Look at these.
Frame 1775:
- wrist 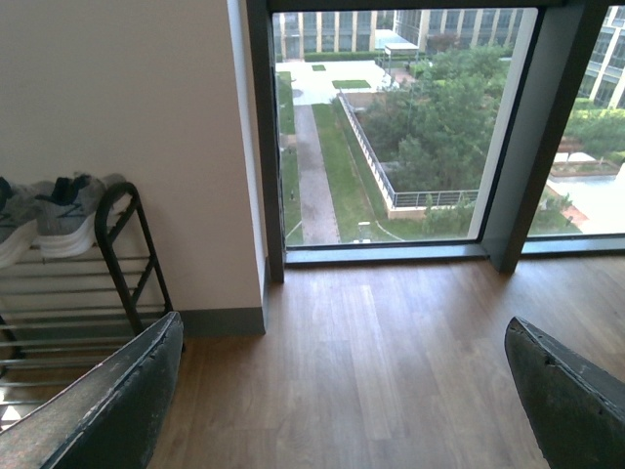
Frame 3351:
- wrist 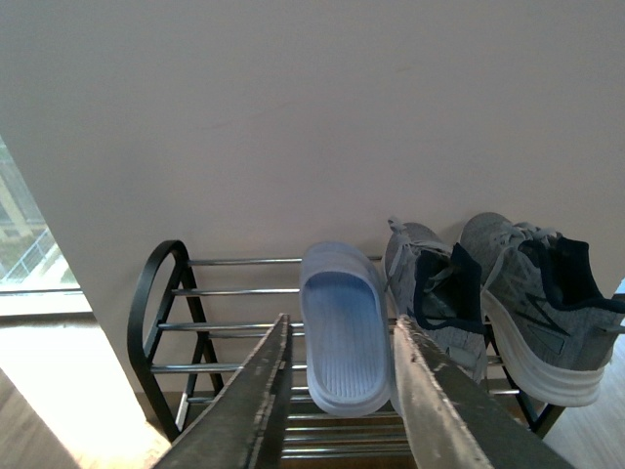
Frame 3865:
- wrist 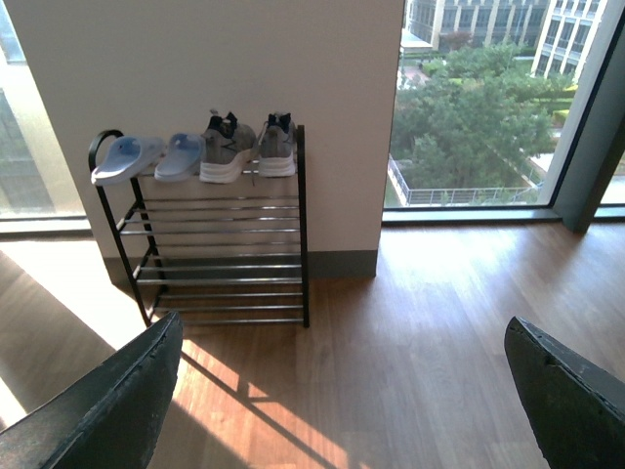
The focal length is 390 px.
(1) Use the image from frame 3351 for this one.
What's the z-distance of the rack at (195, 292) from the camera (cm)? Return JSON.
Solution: {"value_cm": 52.1}
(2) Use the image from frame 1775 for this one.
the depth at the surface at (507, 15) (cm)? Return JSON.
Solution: {"value_cm": 100.4}
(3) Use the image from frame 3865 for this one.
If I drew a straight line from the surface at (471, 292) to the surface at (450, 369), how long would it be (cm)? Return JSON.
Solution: {"value_cm": 34.8}
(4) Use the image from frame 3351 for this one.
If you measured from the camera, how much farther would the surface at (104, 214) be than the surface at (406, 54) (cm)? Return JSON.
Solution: {"value_cm": 10.2}
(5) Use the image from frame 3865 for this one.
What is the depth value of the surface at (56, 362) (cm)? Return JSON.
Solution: {"value_cm": 104.0}
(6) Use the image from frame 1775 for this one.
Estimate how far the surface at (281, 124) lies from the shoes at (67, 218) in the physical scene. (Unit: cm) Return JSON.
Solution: {"value_cm": 64.9}
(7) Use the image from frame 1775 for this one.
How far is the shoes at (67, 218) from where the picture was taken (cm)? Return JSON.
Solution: {"value_cm": 64.9}
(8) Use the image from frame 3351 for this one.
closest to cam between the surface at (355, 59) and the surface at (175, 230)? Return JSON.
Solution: {"value": "surface at (355, 59)"}
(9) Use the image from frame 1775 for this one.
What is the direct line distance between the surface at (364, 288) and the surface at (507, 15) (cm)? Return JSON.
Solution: {"value_cm": 86.2}
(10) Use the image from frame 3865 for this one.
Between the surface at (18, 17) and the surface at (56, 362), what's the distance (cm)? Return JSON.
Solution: {"value_cm": 84.6}
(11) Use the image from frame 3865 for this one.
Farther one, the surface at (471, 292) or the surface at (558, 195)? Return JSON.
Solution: {"value": "surface at (558, 195)"}
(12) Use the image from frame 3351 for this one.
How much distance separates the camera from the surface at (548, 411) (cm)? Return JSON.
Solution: {"value_cm": 48.5}
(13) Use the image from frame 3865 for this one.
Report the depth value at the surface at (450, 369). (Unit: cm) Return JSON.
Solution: {"value_cm": 101.0}
